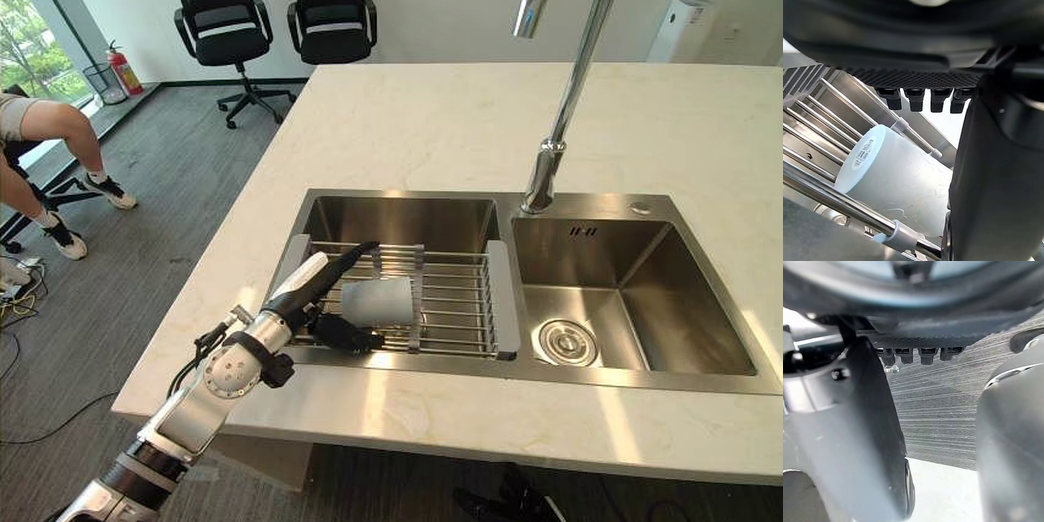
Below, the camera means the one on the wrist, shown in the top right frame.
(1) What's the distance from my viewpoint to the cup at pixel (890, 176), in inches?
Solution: 5.2
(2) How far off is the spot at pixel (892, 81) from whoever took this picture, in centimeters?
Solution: 8.2
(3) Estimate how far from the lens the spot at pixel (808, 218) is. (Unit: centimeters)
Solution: 6.5
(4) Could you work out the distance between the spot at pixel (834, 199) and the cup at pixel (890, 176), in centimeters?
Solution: 5.6
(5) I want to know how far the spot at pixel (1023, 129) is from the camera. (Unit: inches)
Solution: 1.6
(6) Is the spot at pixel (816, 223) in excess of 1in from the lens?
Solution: Yep.
